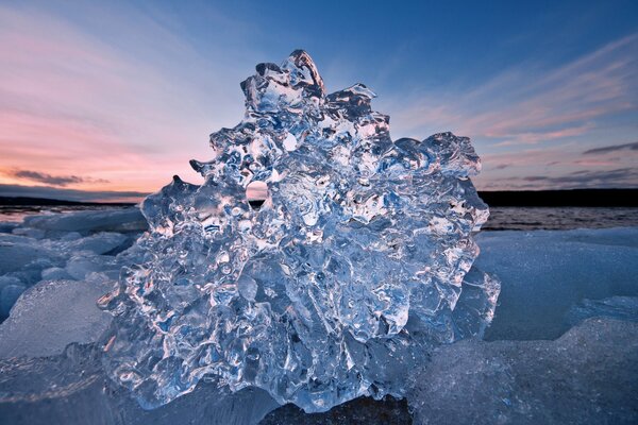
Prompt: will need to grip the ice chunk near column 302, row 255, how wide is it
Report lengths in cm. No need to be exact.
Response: around 46 centimetres

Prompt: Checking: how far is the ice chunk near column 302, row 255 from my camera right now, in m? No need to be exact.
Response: around 0.45 metres

